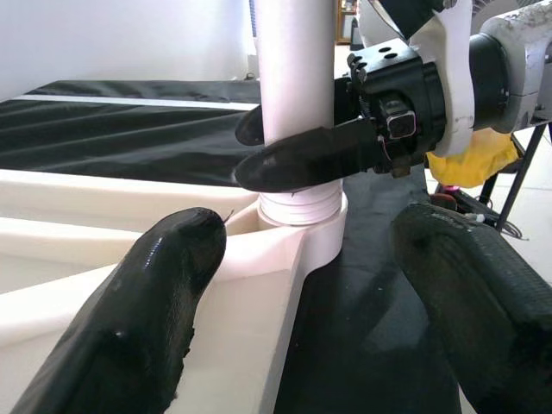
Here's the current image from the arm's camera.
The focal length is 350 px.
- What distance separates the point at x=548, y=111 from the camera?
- 166 millimeters from the camera.
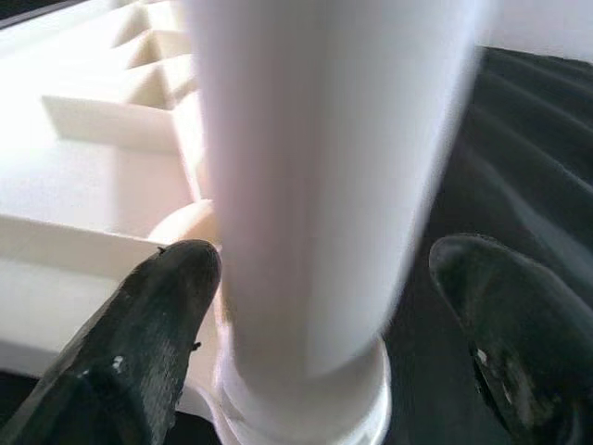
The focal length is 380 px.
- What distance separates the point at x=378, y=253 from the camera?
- 73 millimeters from the camera.
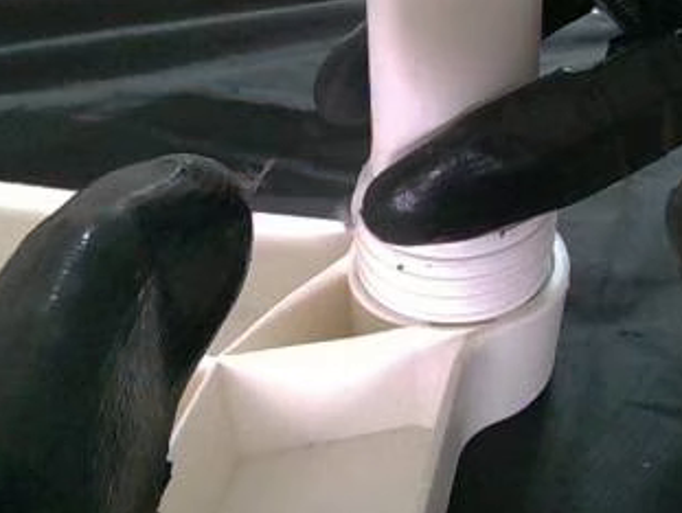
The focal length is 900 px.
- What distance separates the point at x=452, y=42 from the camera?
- 177 millimeters from the camera.
